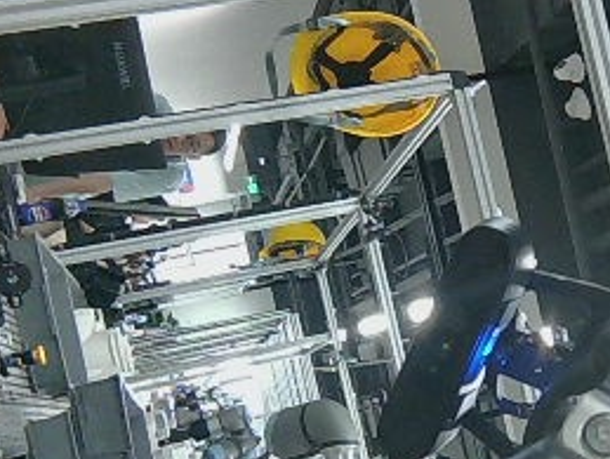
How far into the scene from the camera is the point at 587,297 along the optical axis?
1.226ft

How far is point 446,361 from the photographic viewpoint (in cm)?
36.3

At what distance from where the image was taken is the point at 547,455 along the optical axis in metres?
0.270

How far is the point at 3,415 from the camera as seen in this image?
2.139m
